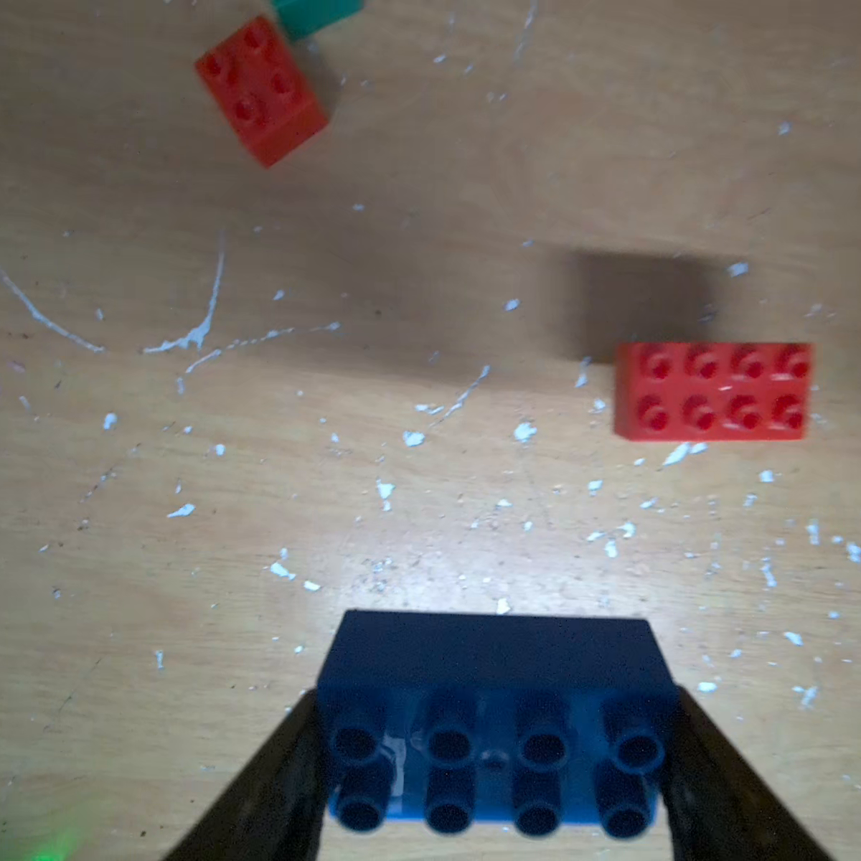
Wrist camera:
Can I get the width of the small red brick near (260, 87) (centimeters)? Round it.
3 cm
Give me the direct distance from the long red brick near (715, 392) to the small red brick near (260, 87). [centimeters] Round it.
19 cm
